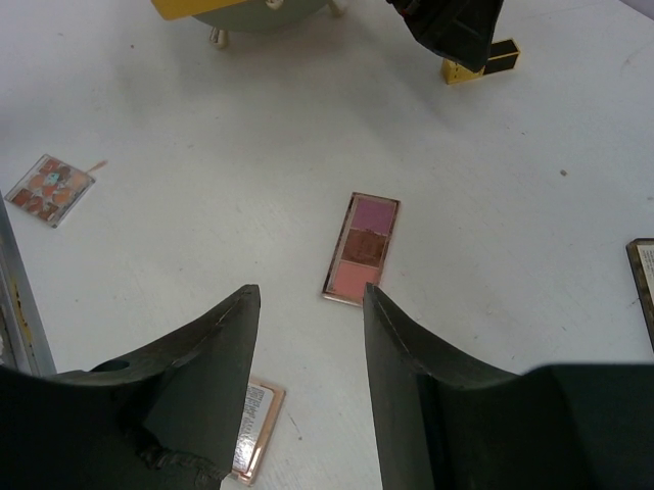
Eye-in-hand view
Measure the spot at pixel column 497, row 457 to the spot at pixel column 314, row 422, straight line. [cm] Digits only.
=> 28.7
Give the depth of the spot at pixel column 507, row 66 relative to the camera. [cm] Digits only.
=> 42.2
Along the viewing direction, how far away is the spot at pixel column 271, row 290 in cm? Digits only.
=> 35.4
Which lies at the greater depth: the spot at pixel column 419, row 436 or the spot at pixel column 12, row 308?
=> spot at pixel column 12, row 308
